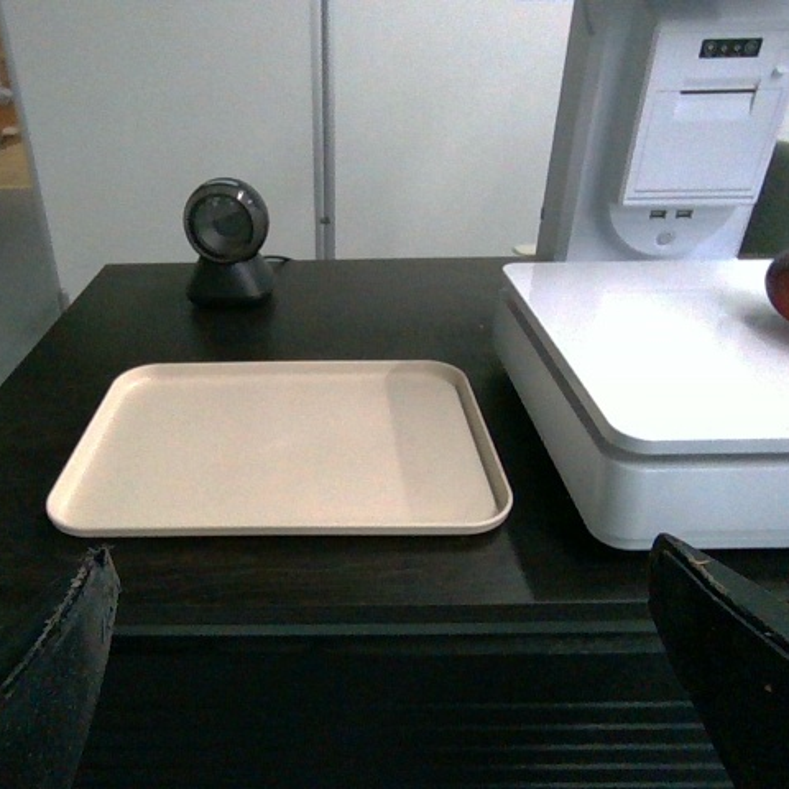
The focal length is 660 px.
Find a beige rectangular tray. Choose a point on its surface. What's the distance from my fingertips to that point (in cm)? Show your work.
Where the fingertips would meet: pixel (379, 558), depth ≈ 10.0 cm
Beige rectangular tray: pixel (244, 447), depth ≈ 49.9 cm
Ahead = object depth - fingertip depth = 49.9 - 10.0 = 39.9 cm
Right of the fingertips ≈ -6.8 cm
Down from the fingertips ≈ 0.6 cm
Total distance = √(ahead² + right² + down²) = √(39.9² + (-6.8)² + 0.6²) = 40.5 cm
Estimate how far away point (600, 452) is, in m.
0.367
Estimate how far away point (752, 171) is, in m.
0.581
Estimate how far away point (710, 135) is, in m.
0.564
